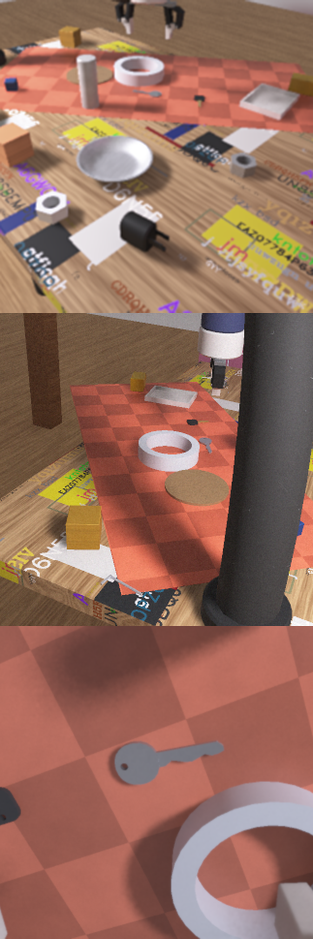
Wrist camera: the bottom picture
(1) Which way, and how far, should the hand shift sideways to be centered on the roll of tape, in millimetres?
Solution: Should be 46mm to the right.
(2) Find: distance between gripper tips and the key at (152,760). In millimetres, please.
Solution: approx 107mm
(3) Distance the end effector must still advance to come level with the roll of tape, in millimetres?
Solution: Roughly 85mm ahead of the tips.
